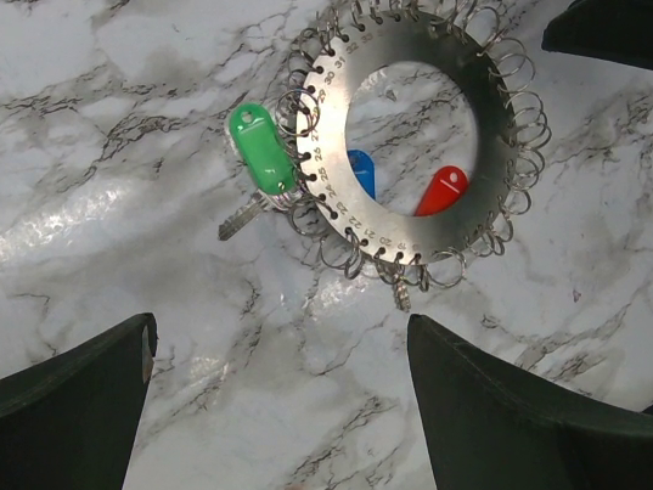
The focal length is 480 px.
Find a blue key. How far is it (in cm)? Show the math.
Location: (362, 165)
Endpoints: (357, 149), (373, 199)
Size in the image = sqrt((373 - 357)^2 + (199 - 149)^2) = 52 px
True size ≈ 2.8 cm
Depth = focal length * true size / size in the image = 480 * 2.8 / 52 = 25.8 cm
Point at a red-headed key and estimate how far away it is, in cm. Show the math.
Location: (449, 184)
Endpoints: (431, 214), (458, 169)
Size in the image = sqrt((458 - 431)^2 + (214 - 169)^2) = 52 px
True size ≈ 3.2 cm
Depth = focal length * true size / size in the image = 480 * 3.2 / 52 = 29.5 cm
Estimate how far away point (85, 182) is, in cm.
22.8
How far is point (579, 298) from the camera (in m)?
0.32
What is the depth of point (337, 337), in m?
0.27
